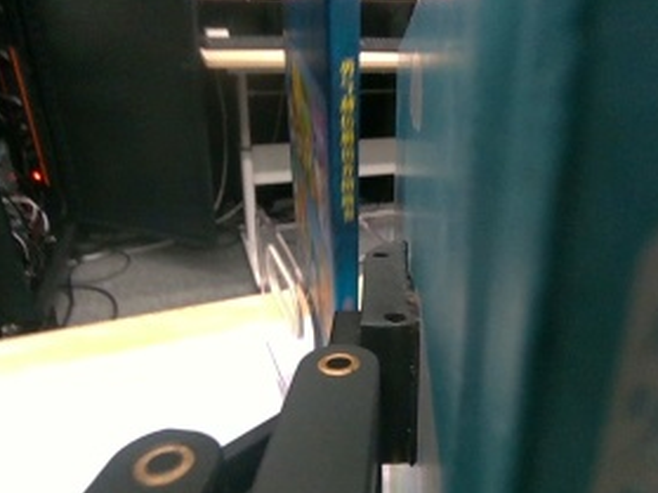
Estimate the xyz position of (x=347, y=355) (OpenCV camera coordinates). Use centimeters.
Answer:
(0.3, 1.7, 8.2)

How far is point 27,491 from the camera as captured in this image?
1.143ft

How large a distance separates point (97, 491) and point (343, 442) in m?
0.028

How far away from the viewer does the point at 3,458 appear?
0.368 metres

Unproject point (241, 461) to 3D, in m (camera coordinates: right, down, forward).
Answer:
(-0.012, 0.030, 0.072)

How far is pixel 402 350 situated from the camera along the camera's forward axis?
9.2 cm

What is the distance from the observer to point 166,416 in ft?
1.389

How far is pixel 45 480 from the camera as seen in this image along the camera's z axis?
0.359 meters

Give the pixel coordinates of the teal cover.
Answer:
(590, 255)

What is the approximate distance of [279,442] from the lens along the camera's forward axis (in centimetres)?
6.4

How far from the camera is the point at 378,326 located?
0.091 meters

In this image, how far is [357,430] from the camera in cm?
6.6
